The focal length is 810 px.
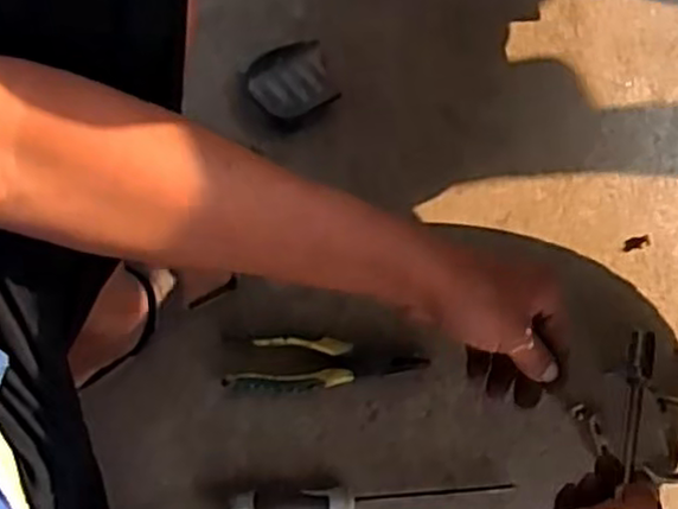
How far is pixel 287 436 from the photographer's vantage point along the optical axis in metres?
0.73

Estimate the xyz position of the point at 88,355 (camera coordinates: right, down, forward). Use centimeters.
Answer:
(-19.9, 8.1, 66.0)

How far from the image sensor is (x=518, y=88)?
0.82 m

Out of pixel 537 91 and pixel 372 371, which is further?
pixel 537 91

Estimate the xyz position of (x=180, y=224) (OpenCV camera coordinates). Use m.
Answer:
(-0.082, -0.015, 0.429)

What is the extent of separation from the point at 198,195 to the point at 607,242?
0.49m

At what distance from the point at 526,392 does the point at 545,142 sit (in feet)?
1.13

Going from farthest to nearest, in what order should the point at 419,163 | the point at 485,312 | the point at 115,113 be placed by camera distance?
1. the point at 419,163
2. the point at 485,312
3. the point at 115,113

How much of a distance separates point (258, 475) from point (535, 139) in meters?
0.42

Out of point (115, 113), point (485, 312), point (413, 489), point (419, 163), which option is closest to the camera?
point (115, 113)

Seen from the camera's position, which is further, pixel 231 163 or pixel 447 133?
pixel 447 133

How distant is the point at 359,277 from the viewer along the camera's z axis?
46.5 centimetres

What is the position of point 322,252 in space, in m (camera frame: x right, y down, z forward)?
(-0.009, -0.001, 0.453)

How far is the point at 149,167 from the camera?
0.41m

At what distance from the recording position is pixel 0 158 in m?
0.39

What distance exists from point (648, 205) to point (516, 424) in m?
0.26

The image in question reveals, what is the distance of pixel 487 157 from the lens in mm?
801

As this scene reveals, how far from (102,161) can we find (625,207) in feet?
1.83

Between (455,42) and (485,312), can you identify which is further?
(455,42)

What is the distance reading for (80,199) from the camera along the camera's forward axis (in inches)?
16.07

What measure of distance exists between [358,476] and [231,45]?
0.43 meters

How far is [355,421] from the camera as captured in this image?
2.403 ft

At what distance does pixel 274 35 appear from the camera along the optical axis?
2.644 ft
